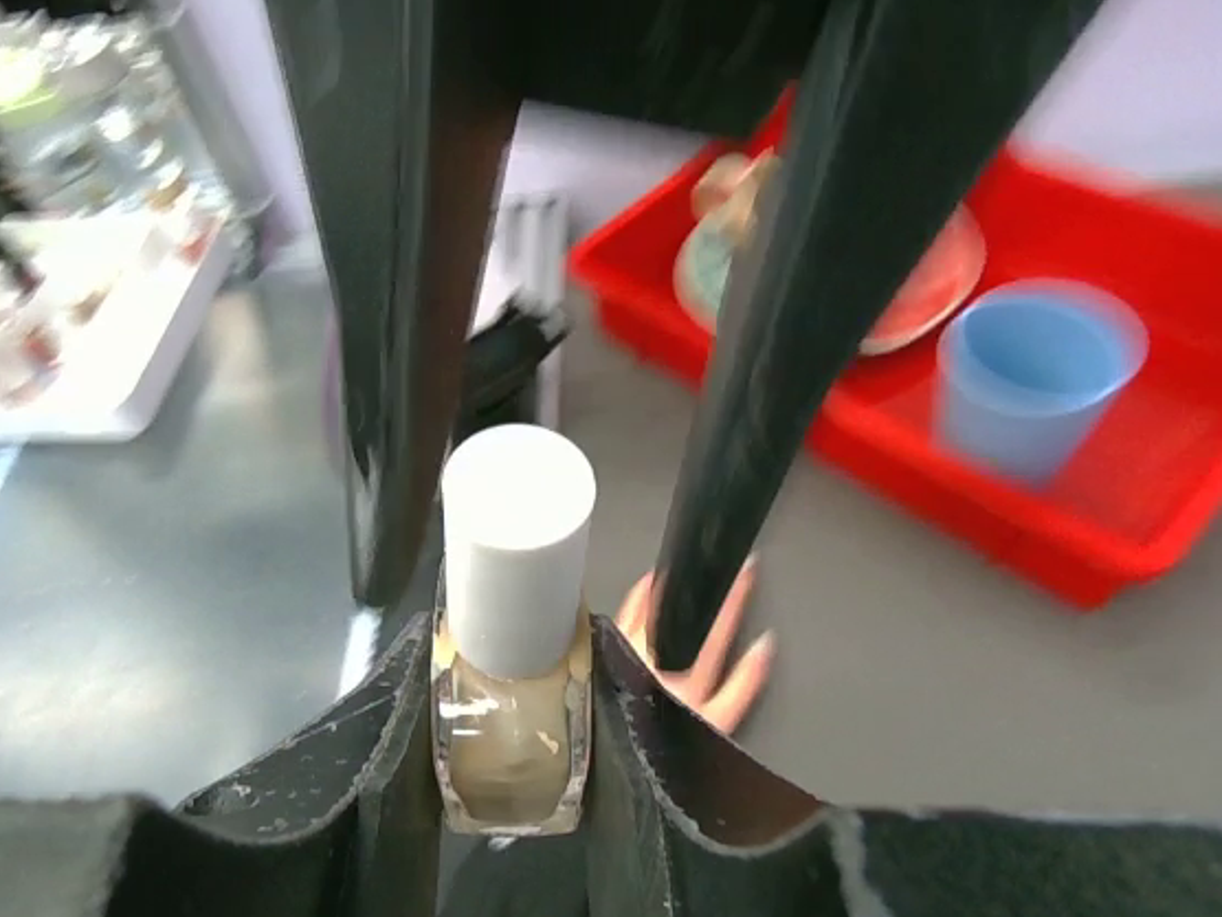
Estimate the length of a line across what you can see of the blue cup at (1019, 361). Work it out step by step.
Physical span ≈ 9.0 cm
Edge pixels: (958, 314), (1095, 421)
Span in the image = √((1095 - 958)² + (421 - 314)²) = 174 px
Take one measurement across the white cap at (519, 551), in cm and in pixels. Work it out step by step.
Physical span ≈ 1.6 cm
Edge pixels: (445, 551), (585, 551)
Span in the image = 585 - 445 = 140 px
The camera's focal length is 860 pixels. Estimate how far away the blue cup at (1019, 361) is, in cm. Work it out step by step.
Distance from the camera = focal length × physical span / span in the image = 860 × 9.0 / 174 = 44.5 cm
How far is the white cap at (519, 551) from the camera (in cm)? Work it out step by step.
Distance from the camera = focal length × physical span / span in the image = 860 × 1.6 / 140 = 9.8 cm
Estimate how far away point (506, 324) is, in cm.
53.4
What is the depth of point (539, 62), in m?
0.113
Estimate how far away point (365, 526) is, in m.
0.105
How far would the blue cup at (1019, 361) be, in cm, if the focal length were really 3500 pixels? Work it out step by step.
Distance from the camera = focal length × physical span / span in the image = 3500 × 9.0 / 174 = 181.0 cm
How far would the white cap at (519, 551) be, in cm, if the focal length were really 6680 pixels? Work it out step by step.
Distance from the camera = focal length × physical span / span in the image = 6680 × 1.6 / 140 = 76.3 cm
